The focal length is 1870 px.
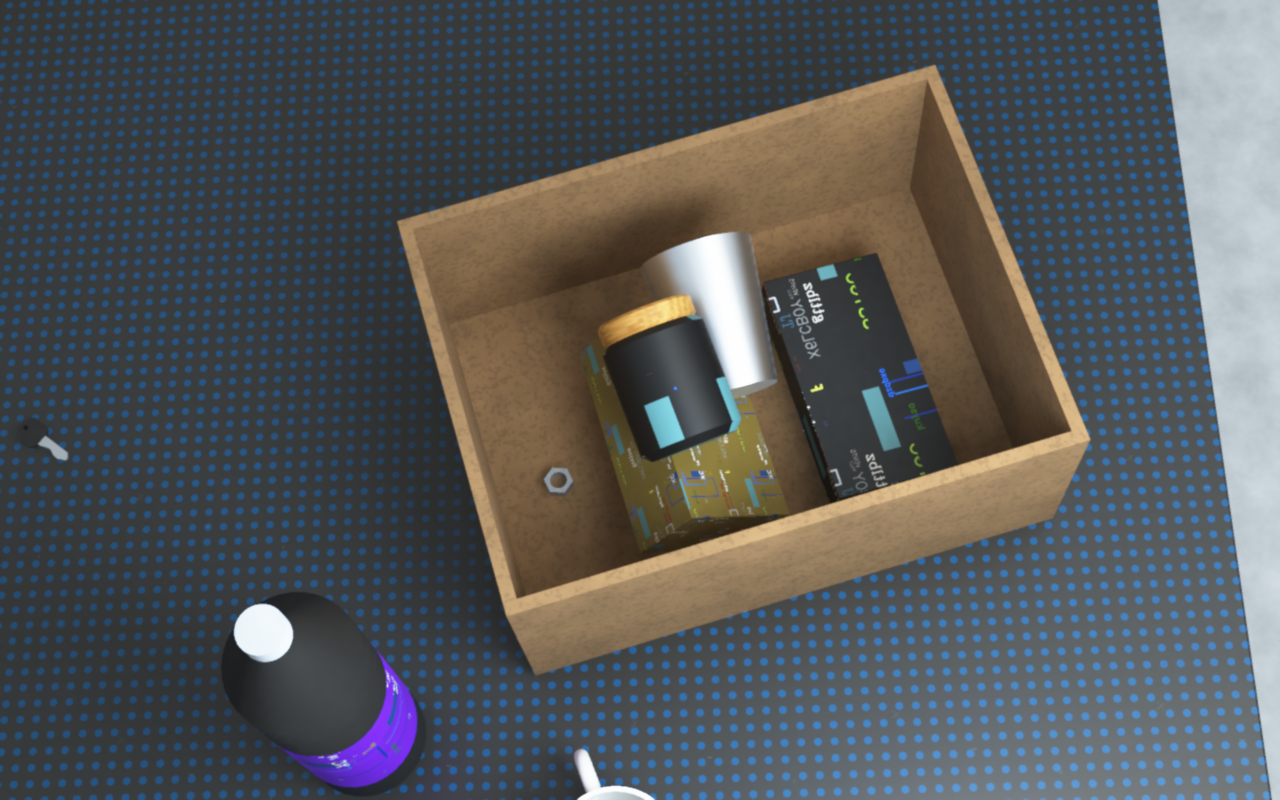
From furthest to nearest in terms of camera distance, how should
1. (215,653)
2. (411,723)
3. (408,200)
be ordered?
(408,200), (215,653), (411,723)

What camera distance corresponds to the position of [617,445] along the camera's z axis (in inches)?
53.39

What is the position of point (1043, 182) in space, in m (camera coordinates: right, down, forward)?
(0.321, -0.173, 1.493)

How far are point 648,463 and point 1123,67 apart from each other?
1.763ft

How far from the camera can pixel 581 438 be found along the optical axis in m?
1.43

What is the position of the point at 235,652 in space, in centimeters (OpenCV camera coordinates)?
(-24.1, 15.0, 111.7)

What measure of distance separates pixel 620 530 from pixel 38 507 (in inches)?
17.73

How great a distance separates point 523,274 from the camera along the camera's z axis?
1.44 metres

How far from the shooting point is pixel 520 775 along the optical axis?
1.35 m

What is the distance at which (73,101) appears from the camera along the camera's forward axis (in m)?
1.57

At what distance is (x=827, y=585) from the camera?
4.528ft

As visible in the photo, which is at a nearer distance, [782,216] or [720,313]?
[720,313]

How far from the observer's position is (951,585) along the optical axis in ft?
4.52

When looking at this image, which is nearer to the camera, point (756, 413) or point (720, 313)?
point (720, 313)

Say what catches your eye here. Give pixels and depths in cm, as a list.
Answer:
- nut (555, 474): 141.8 cm
- key (39, 438): 146.0 cm

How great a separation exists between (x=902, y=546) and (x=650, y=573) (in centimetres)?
21.8

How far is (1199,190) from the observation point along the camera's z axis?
2.30 m

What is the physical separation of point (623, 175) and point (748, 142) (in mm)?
94
